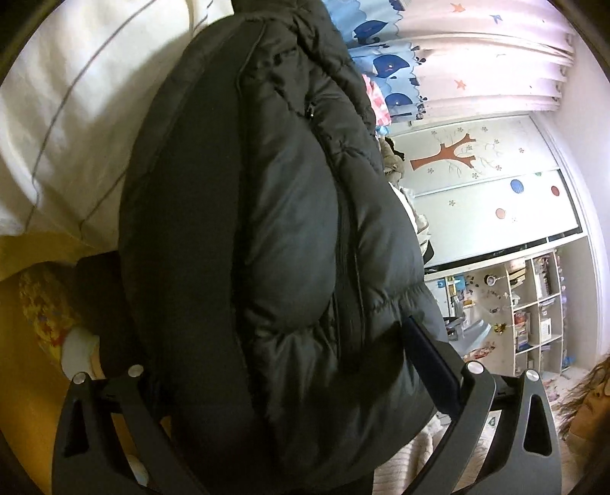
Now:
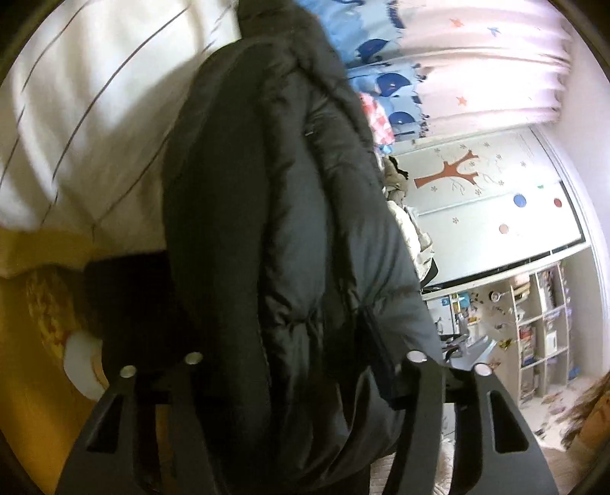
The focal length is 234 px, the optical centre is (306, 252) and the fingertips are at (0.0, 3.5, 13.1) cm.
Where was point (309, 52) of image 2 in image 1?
[313, 30]
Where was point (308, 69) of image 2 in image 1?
[310, 47]
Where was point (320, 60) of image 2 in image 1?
[324, 39]
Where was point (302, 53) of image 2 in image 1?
[305, 30]
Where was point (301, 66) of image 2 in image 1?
[302, 45]
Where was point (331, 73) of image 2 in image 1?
[335, 52]
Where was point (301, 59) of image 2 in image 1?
[303, 37]
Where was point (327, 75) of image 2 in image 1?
[332, 55]
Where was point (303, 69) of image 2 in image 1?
[304, 47]
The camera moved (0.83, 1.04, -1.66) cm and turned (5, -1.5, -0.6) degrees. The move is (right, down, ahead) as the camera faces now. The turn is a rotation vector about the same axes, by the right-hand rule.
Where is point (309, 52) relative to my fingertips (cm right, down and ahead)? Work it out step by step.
Same point in image 1: (313, 30)
Lens distortion: too large to triangulate
Depth: about 15.0 cm
Right of the camera: about 0.3 cm
Down from the camera: about -17.8 cm
Offset = (right, down, depth) - fingertips = (0.3, -17.8, 15.0) - (0.0, 3.5, 13.1) = (0.3, -21.3, 1.9) cm
Would the fingertips close on that exact spot? no
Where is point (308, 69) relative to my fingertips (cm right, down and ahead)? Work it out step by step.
Same point in image 1: (310, 47)
Lens distortion: too large to triangulate
Depth: about 15.6 cm
Right of the camera: about 0.2 cm
Down from the camera: about -15.9 cm
Offset = (right, down, depth) - fingertips = (0.2, -15.9, 15.6) - (0.0, 3.5, 13.1) = (0.2, -19.4, 2.5) cm
Would the fingertips close on that exact spot? no
